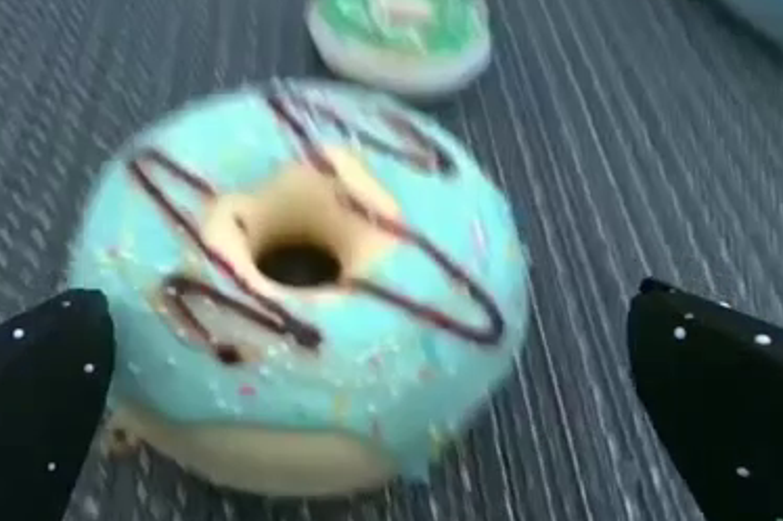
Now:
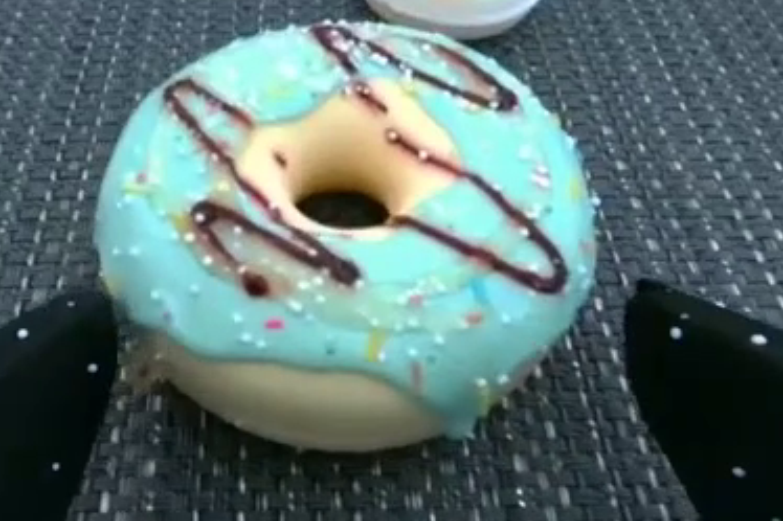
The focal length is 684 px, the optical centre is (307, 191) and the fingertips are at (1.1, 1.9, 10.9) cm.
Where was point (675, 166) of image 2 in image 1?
[596, 226]
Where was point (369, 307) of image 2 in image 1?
[332, 369]
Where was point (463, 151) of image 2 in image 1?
[409, 214]
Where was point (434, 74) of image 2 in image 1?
[381, 139]
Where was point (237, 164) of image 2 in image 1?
[202, 234]
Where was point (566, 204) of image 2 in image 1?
[501, 263]
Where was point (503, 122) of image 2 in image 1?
[444, 186]
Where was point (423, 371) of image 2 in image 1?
[382, 424]
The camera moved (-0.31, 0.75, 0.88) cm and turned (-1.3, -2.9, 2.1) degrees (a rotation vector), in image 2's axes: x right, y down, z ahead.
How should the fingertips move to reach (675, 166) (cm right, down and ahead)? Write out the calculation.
Same point in image 1: (596, 226)
Lens distortion: small
Corrected for the turn = (596, 226) rotated by (1.3, 2.9, -2.1) degrees = (638, 200)
Parallax in x = 638 - 675 = -37 px
Pixels from centre = 638 - 307 = 331 px
Depth = (focal length · move right - pixels from centre · move ahead) / parallax = (684 · (-0.31) - 331 · 0.88) / (-37) = (-212.04 - 291.28) / (-37) = -503.32 / (-37) = 13.6 cm
Right of the camera = (x - centre x) · depth / focal length = (675 - 307) · 13.6 / 684 = 7.3 cm
Down from the camera = (y - centre y) · depth / focal length = (166 - 191) · 13.6 / 684 = -0.5 cm
Offset = (right, down, depth) - fingertips = (7.3, -0.5, 13.6) - (1.1, 1.9, 10.9) = (6.2, -2.4, 2.7) cm
Between the fingers? no
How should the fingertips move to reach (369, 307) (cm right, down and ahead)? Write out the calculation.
Same point in image 1: (332, 369)
Lens distortion: small
Corrected for the turn = (332, 369) rotated by (1.3, 2.9, -2.1) degrees = (373, 351)
Parallax in y = 351 - 307 = 44 px
Pixels from centre = 351 - 191 = 160 px
Depth = (focal length · move down - pixels from centre · move ahead) / parallax = (684 · 0.75 - 160 · 0.88) / 44 = (513 - 140.8) / 44 = 372.2 / 44 = 8.5 cm
Right of the camera = (x - centre x) · depth / focal length = (369 - 307) · 8.5 / 684 = 0.8 cm
Down from the camera = (y - centre y) · depth / focal length = (307 - 191) · 8.5 / 684 = 1.4 cm
Offset = (right, down, depth) - fingertips = (0.8, 1.4, 8.5) - (1.1, 1.9, 10.9) = (-0.3, -0.5, -2.4) cm
Between the fingers? maybe
